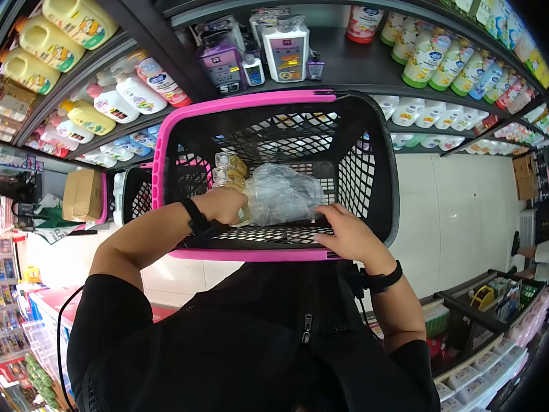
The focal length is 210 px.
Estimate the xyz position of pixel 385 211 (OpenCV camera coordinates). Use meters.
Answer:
(0.250, 0.012, 0.429)

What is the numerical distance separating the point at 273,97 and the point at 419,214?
1.40m

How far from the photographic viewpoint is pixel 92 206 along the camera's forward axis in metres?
0.85

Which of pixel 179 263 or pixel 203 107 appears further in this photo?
pixel 179 263

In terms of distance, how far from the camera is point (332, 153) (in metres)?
0.73

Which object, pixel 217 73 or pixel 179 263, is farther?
pixel 179 263

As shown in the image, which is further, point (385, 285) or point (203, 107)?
point (203, 107)

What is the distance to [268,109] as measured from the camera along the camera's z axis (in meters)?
0.50

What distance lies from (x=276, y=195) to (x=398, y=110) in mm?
643

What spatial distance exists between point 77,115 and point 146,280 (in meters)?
1.31

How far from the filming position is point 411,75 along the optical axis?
0.43 metres

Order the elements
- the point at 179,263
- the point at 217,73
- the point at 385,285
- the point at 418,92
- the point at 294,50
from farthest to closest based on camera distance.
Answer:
1. the point at 179,263
2. the point at 418,92
3. the point at 217,73
4. the point at 294,50
5. the point at 385,285

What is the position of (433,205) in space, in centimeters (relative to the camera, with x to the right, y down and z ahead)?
(118.1, -0.1, 123.9)

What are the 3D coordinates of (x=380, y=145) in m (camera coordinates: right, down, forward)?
(0.248, -0.135, 0.429)

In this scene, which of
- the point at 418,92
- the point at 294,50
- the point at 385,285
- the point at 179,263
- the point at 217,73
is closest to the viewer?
the point at 385,285

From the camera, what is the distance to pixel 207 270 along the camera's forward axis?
52.91 inches

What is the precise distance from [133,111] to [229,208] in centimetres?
47.3

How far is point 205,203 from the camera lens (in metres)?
0.39

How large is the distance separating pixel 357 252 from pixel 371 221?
0.629ft

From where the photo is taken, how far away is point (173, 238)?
32.5cm

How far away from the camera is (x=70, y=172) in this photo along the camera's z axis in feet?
2.63

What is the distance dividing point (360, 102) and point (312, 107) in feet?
0.40

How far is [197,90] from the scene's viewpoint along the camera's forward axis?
0.48 meters
